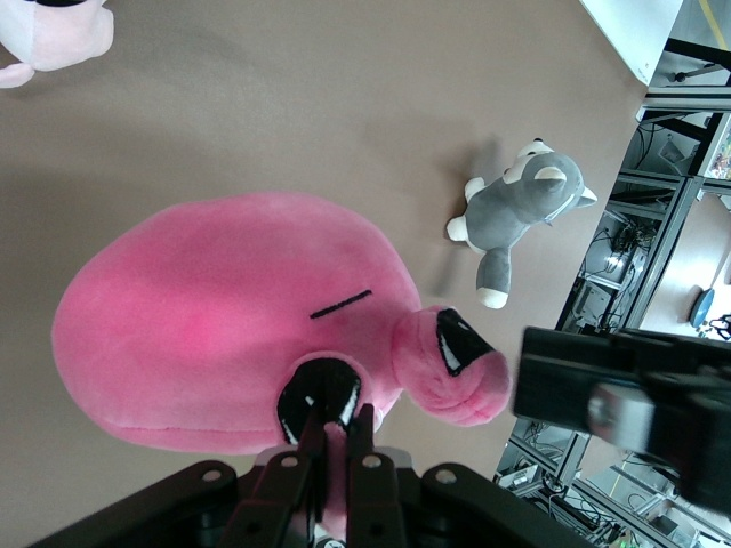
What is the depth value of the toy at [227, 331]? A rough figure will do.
~7 inches

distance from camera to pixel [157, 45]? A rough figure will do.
~16 inches

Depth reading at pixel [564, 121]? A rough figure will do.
~33 inches

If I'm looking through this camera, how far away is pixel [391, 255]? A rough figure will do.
~8 inches

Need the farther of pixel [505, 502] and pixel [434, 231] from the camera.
pixel [434, 231]

